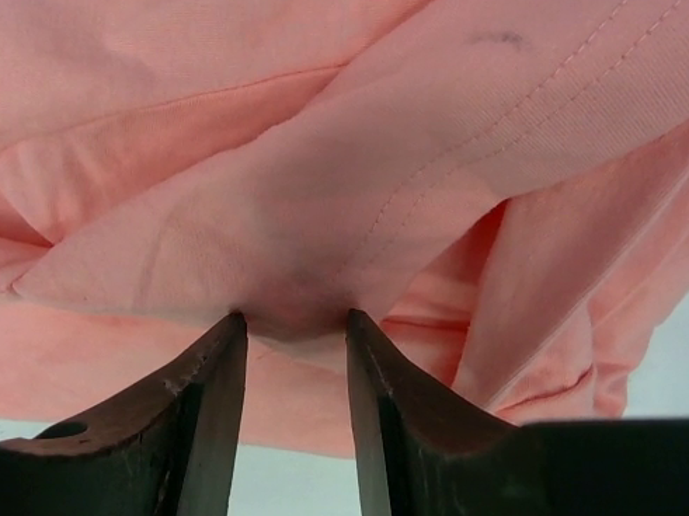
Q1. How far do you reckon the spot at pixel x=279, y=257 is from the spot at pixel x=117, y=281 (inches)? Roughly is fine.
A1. ~2 inches

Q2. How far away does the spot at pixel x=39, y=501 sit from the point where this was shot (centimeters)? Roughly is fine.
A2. ~4 centimeters

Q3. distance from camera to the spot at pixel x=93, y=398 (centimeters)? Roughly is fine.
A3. ~20 centimeters

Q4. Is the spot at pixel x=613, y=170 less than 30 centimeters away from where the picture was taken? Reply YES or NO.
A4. YES

